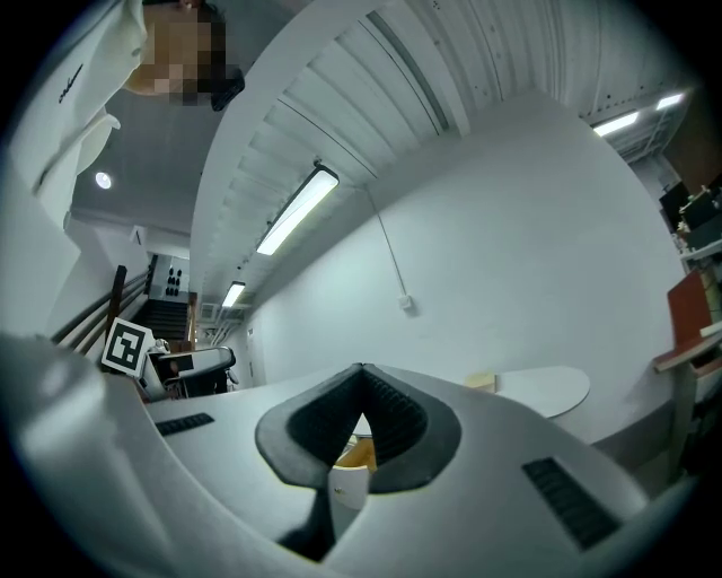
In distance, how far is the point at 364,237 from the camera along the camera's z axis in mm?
1579

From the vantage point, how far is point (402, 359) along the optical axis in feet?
3.868

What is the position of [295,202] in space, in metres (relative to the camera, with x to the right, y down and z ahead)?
(-0.556, -0.644, 1.228)

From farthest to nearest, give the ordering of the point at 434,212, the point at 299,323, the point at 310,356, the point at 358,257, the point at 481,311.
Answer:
the point at 299,323 > the point at 310,356 > the point at 358,257 > the point at 434,212 > the point at 481,311

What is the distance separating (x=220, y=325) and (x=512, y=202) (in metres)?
6.282

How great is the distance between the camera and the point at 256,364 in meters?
3.135

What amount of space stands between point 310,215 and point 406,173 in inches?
45.89

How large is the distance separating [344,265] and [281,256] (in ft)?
4.650

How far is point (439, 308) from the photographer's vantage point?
1.065 m

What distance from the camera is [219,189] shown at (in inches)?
46.98

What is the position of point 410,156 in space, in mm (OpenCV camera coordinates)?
(421, -1191, 1355)

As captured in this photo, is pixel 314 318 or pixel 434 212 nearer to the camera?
pixel 434 212

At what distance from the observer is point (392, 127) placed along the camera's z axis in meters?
1.114

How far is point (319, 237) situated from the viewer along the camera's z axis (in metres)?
2.073

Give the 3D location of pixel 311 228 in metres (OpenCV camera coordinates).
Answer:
(-0.694, -0.719, 2.122)

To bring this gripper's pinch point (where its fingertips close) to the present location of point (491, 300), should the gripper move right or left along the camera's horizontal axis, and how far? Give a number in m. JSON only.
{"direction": "right", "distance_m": 0.750}

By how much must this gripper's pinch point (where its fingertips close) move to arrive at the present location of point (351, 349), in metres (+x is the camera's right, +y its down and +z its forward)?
(-0.117, 0.551, 1.397)

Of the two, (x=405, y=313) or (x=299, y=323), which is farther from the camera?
(x=299, y=323)

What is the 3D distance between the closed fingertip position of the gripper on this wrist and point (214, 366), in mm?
215

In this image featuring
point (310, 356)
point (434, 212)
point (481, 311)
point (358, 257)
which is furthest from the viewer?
point (310, 356)

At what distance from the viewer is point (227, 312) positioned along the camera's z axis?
12.206ft

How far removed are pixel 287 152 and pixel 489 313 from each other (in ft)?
6.198

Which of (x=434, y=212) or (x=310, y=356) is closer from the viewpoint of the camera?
(x=434, y=212)

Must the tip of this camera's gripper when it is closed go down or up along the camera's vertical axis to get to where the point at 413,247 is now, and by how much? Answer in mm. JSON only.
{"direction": "up", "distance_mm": 323}

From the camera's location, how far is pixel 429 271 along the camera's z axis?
1146 mm

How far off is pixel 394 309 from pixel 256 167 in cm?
169.1

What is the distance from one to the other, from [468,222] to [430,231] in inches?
10.85
